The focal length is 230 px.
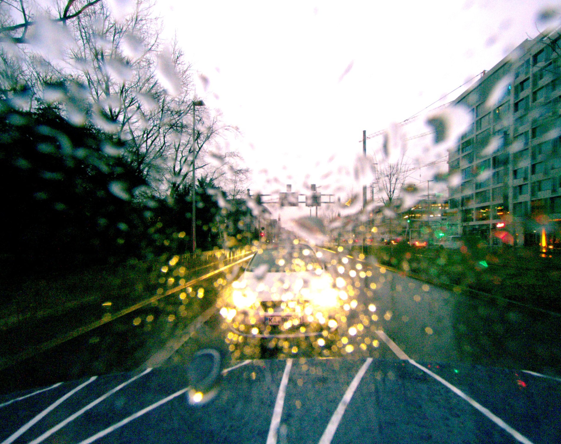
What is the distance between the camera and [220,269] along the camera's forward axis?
12.5 meters

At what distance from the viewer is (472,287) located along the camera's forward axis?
6334 millimetres

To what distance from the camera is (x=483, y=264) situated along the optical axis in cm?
1149

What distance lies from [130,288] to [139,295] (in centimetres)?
34

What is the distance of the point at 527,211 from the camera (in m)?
36.0

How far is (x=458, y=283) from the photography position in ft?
22.6

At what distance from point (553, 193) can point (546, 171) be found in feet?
12.0

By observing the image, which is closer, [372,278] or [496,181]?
[372,278]

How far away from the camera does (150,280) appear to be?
25.4 ft

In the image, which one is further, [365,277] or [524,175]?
[524,175]

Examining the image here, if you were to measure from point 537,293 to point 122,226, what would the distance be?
12.4m

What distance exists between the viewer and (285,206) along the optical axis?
29254mm

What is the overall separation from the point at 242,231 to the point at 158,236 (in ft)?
62.3

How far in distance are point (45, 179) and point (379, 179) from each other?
47.5 ft

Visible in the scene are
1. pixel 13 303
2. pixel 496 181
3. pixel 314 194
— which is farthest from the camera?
pixel 496 181

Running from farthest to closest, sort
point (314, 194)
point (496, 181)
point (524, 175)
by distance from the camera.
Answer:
point (496, 181), point (524, 175), point (314, 194)

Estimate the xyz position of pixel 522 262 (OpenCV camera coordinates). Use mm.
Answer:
(13498, 2236, 12302)

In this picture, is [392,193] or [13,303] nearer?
[13,303]

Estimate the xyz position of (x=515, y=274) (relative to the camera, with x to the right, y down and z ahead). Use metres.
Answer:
(9.09, 2.02, 8.52)

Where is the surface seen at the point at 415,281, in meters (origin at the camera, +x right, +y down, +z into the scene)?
(4.78, 2.09, 7.96)

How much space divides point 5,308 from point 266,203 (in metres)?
25.5

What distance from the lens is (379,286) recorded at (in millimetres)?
7427

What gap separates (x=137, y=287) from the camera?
7.12m
